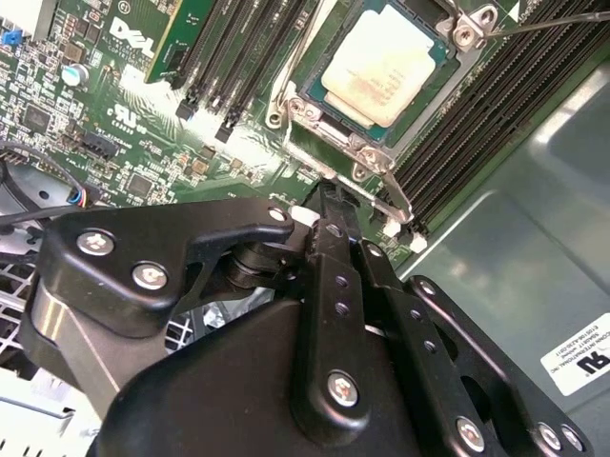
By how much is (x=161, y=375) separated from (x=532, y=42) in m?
0.207

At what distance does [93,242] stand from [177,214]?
23 mm

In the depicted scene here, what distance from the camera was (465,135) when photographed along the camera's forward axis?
0.198 m

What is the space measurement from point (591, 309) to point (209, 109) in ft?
0.590

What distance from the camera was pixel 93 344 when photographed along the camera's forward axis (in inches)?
2.49

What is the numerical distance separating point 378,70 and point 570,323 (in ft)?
0.433

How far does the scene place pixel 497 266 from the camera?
184 millimetres

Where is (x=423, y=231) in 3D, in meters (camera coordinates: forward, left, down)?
(0.216, -0.069, 0.003)

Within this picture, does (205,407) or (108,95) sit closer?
(205,407)

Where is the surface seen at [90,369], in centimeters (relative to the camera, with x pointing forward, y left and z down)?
(6.4, 3.6, 2.4)

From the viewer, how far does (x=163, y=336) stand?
7.2 cm

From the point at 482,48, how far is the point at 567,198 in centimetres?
7.9

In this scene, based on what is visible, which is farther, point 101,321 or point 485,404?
point 485,404

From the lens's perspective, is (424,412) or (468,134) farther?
(468,134)

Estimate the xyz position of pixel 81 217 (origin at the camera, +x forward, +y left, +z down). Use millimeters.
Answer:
(73, 43, -2)

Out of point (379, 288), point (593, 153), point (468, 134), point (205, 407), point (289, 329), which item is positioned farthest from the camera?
point (468, 134)

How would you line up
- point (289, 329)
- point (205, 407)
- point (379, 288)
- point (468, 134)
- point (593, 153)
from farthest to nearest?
point (468, 134) > point (593, 153) > point (379, 288) > point (289, 329) > point (205, 407)

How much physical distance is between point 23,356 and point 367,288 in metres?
0.191

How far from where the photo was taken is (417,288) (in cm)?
11.8

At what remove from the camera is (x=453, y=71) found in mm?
181

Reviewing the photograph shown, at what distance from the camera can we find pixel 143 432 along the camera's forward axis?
0.048 meters

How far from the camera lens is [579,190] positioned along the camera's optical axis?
16.5cm

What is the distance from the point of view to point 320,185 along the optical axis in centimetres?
15.8
